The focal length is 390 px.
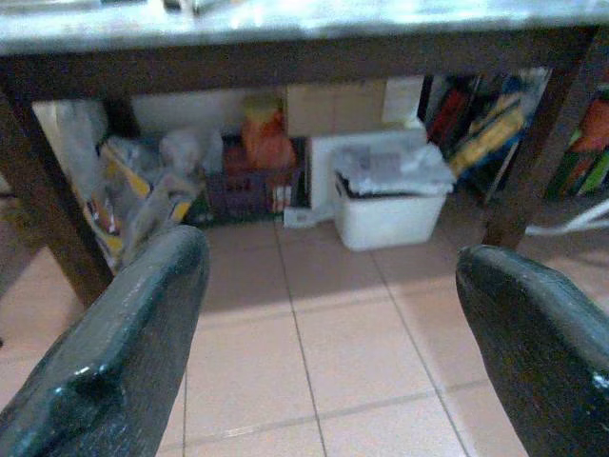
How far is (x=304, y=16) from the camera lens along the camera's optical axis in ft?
1.878

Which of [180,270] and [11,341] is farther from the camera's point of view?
[11,341]

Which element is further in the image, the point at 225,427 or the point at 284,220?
the point at 284,220

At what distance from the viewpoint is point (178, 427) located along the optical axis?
0.816 m

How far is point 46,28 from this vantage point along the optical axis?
1.686 feet

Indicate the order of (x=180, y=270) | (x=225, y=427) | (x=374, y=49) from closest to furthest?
1. (x=180, y=270)
2. (x=374, y=49)
3. (x=225, y=427)

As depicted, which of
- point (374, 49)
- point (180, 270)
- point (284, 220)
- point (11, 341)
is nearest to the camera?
point (180, 270)

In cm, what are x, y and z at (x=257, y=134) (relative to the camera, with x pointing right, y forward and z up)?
(-15.7, 117.8, 28.2)

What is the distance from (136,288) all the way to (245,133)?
3.871ft

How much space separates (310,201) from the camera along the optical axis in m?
1.308

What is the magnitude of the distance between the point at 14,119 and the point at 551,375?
719 millimetres

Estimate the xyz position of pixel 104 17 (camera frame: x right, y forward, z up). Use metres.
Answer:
(-0.299, 0.561, 0.306)

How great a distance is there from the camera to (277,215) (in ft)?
4.341

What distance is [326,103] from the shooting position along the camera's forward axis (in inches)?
44.09

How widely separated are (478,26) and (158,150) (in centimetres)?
87.6

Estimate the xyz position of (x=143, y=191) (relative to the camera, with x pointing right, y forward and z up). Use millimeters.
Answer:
(-432, 1004, 93)

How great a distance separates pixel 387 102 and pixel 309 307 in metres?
0.663

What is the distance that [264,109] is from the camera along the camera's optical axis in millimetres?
1143

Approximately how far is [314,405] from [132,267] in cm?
86.4

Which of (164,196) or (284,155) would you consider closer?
(164,196)

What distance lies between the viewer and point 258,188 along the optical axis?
1.252 m

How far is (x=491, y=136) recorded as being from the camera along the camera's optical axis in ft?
3.638

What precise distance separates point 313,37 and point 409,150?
64.6 cm
